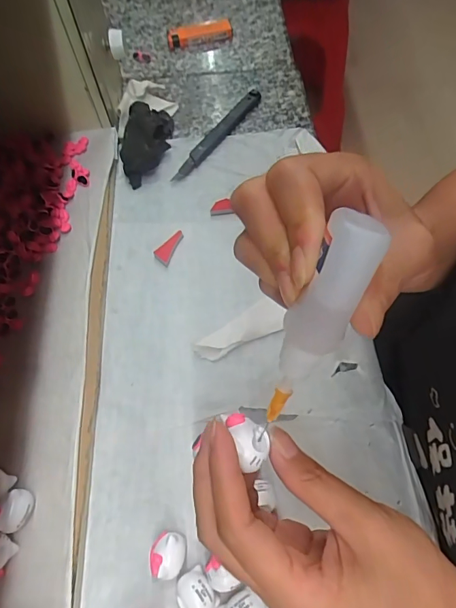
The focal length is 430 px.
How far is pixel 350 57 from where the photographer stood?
140.8 centimetres

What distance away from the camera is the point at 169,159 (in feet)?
1.438

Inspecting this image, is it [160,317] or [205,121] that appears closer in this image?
[160,317]

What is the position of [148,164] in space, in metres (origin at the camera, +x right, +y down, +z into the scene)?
(-0.079, -0.138, 0.424)

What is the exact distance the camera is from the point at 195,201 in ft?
1.350

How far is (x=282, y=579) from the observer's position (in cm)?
15.5

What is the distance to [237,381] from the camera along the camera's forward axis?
332 millimetres

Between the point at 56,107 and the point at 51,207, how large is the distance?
0.356ft

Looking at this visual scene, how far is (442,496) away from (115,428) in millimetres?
223

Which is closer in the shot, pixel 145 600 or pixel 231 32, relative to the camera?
pixel 145 600

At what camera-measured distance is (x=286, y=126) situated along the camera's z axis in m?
0.455

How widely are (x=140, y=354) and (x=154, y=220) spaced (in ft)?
0.442

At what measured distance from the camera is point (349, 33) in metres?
1.337

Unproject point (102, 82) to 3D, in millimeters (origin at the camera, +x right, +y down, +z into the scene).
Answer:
(-125, -220, 427)

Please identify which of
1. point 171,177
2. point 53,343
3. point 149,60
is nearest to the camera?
point 53,343

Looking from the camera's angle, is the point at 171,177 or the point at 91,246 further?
the point at 171,177

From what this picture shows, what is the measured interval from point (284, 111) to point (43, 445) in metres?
0.402

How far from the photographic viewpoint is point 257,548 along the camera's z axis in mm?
157

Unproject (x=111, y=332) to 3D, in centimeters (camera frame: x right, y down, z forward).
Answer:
(-9.4, 2.3, 34.7)

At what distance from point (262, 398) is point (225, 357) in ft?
0.142

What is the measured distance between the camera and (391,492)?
0.295 meters

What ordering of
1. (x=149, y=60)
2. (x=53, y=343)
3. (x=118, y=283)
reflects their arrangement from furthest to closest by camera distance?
1. (x=149, y=60)
2. (x=118, y=283)
3. (x=53, y=343)

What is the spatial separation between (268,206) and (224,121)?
0.340 metres
